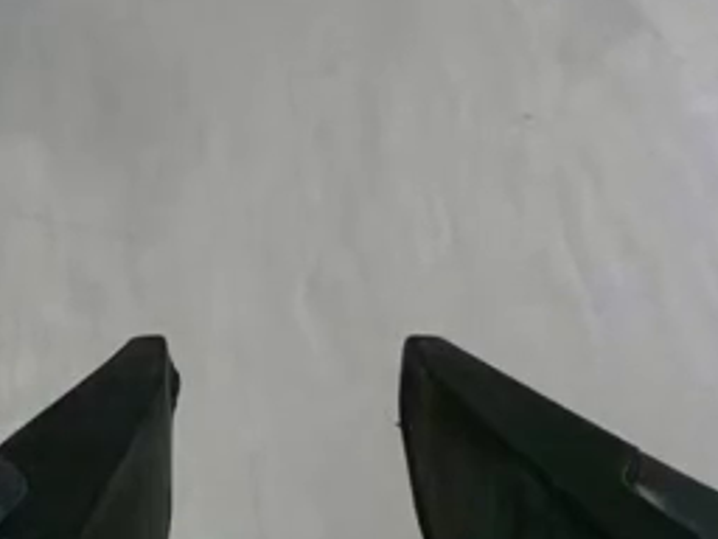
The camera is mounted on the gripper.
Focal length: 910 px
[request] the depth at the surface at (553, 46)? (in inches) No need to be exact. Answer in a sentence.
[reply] From the viewpoint of this photo, the surface at (553, 46) is 13 inches away.
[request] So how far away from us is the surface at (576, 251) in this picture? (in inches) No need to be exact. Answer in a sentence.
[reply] The distance between the lens and the surface at (576, 251) is 11 inches.
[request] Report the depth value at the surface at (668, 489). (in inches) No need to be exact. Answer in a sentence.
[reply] The z-distance from the camera to the surface at (668, 489) is 3 inches.
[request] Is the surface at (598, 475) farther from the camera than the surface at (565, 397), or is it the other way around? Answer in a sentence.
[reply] When the surface at (598, 475) and the surface at (565, 397) are compared by camera distance, the farther is the surface at (565, 397).
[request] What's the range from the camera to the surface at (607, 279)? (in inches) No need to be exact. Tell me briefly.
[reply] The depth of the surface at (607, 279) is 11 inches.
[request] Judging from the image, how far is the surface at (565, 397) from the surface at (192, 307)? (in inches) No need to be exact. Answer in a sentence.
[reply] From the surface at (565, 397) to the surface at (192, 307) it is 4 inches.
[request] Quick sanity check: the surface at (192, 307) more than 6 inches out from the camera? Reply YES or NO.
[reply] YES
